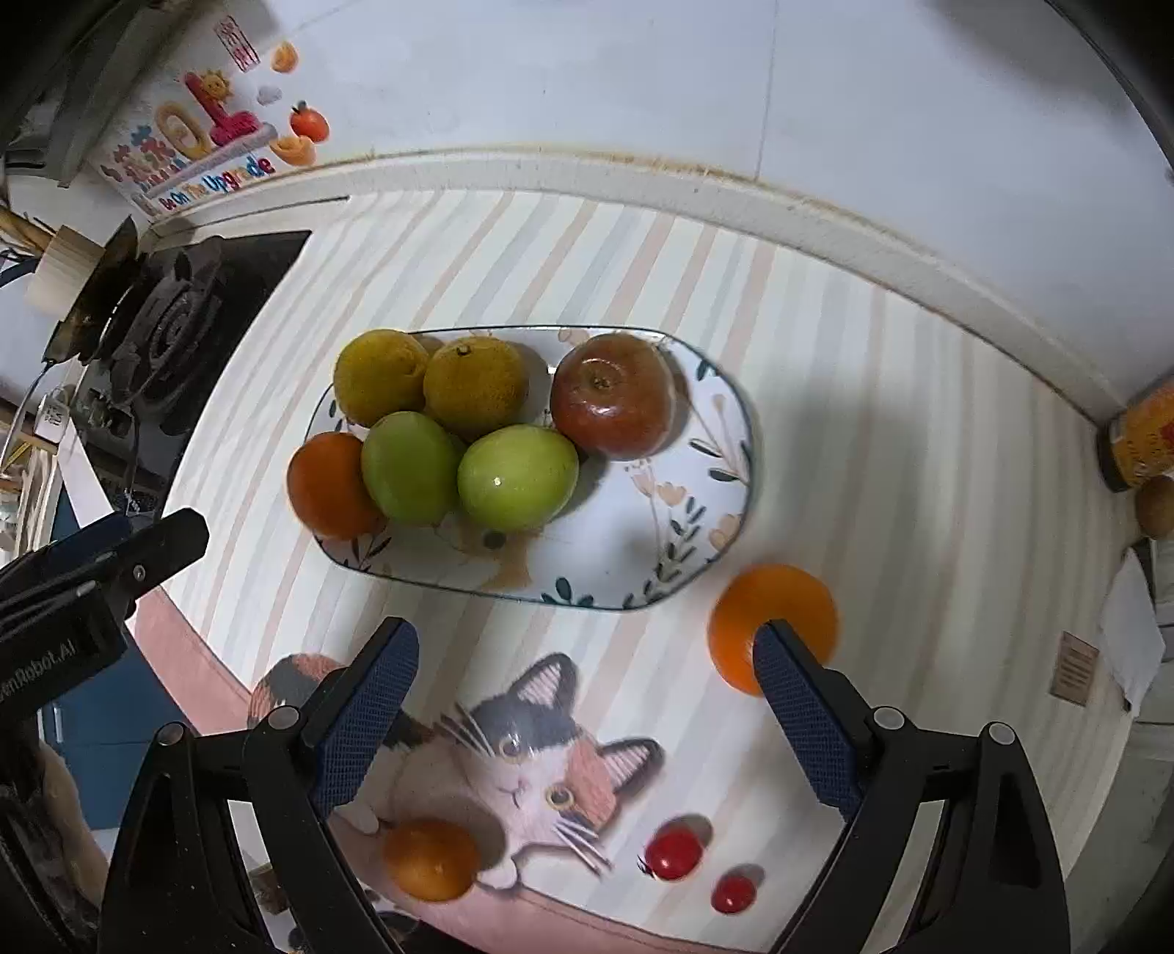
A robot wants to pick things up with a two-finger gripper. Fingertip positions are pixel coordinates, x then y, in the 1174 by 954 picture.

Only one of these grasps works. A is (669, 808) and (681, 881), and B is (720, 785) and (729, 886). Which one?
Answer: A

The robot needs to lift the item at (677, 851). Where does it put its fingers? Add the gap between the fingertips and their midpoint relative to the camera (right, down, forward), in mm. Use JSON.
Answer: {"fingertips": [[618, 852], [718, 840]], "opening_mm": 57, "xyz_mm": [47, 193, 194]}

